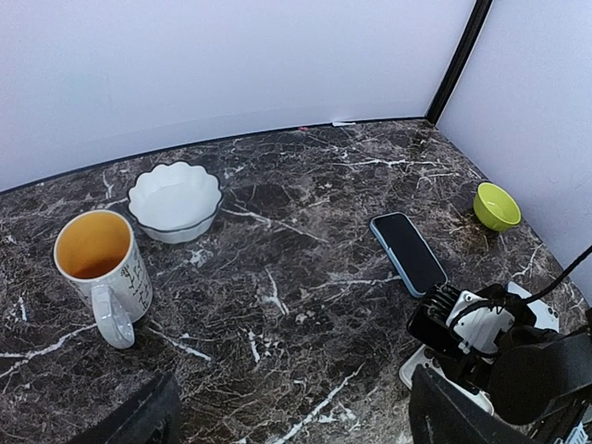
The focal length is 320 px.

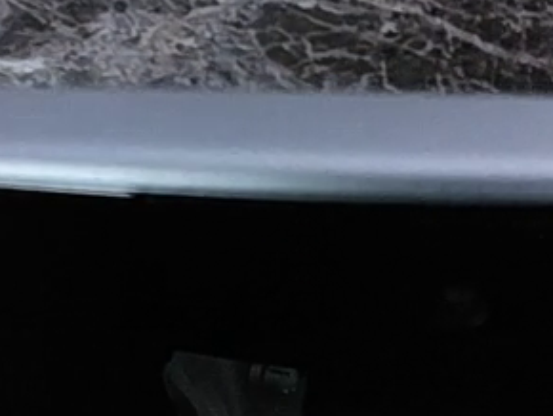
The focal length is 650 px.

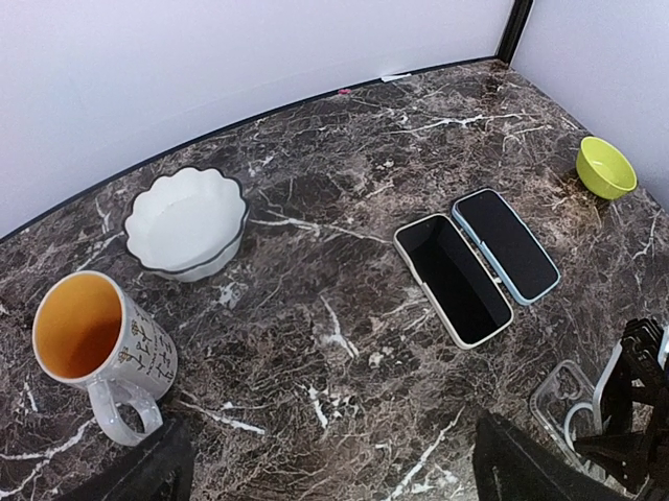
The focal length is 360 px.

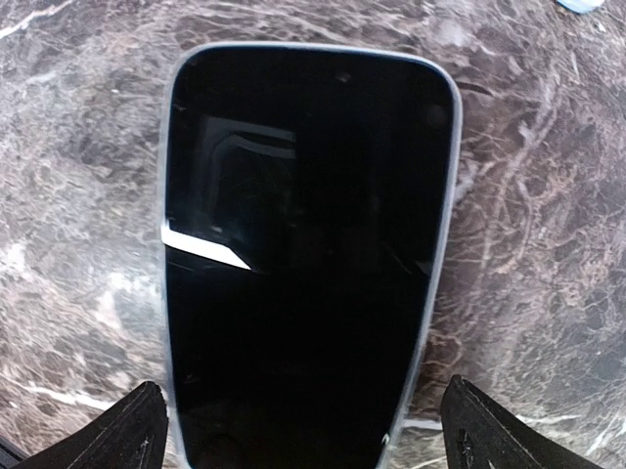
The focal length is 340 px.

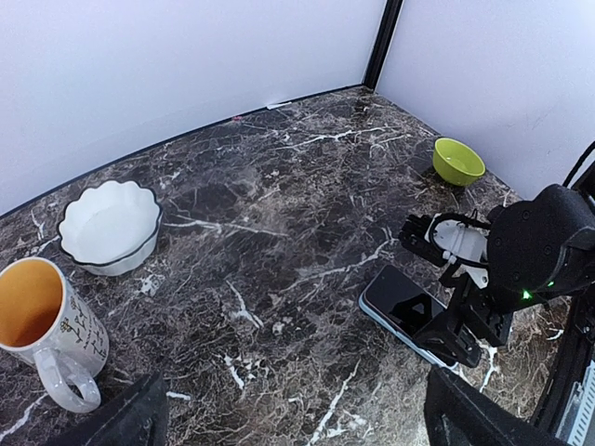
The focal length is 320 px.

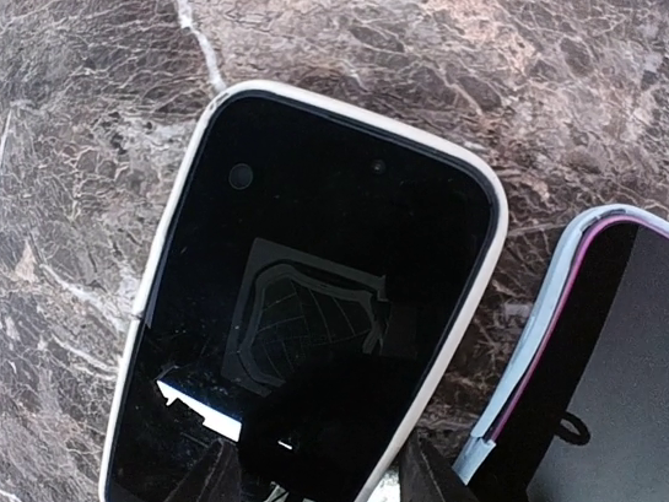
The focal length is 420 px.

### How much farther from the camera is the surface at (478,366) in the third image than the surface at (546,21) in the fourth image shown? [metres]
0.239 meters

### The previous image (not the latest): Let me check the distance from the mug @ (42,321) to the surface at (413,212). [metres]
~0.530 meters

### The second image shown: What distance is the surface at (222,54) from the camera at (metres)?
~0.143 meters

